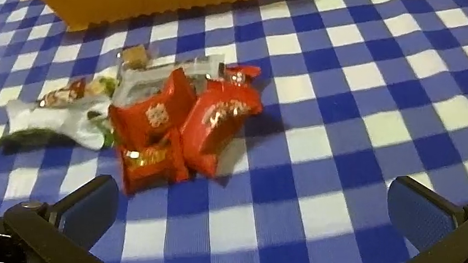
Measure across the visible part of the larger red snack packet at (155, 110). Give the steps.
True span ≈ 6.3 cm
Opposite edges: (116, 133), (193, 89)
Span in the image = √((193 − 116)² + (133 − 89)²) = 89 px
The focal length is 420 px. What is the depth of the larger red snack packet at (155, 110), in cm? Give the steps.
Distance from the camera = focal length × true span / span in the image = 420 × 6.3 / 89 = 29.7 cm
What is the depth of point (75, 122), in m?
0.304
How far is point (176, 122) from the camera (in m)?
0.284
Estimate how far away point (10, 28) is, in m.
0.472
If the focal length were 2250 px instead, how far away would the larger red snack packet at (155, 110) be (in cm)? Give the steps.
Distance from the camera = focal length × true span / span in the image = 2250 × 6.3 / 89 = 159.3 cm
